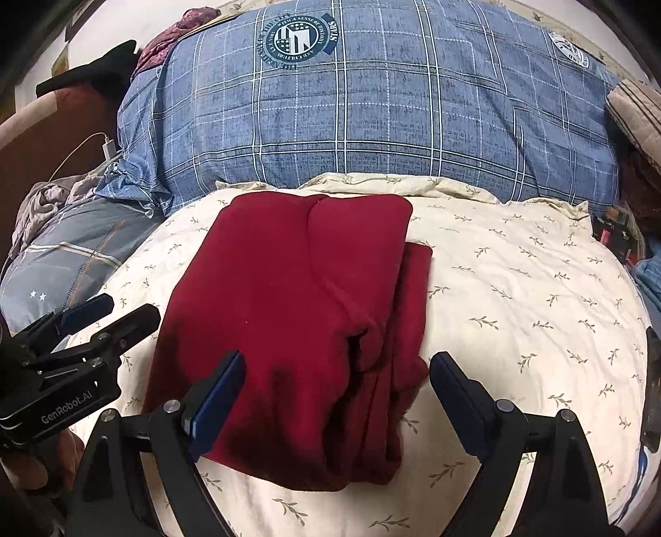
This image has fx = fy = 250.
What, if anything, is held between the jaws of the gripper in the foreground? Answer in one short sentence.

The foreground gripper's jaws are open and not gripping anything.

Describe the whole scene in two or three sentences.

A folded dark red cloth lies on a cream surface with a small leafy sprig print, with black gripper jaws reaching in from the bottom and left edges. Behind it is a large bundle covered in blue plaid fabric with a round printed emblem. More fabric items are piled around the sides.

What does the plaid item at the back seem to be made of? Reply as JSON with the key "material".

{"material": "fabric"}

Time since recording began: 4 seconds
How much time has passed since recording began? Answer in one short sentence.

4 seconds have passed since recording began.

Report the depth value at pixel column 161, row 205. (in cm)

45.3 centimetres.

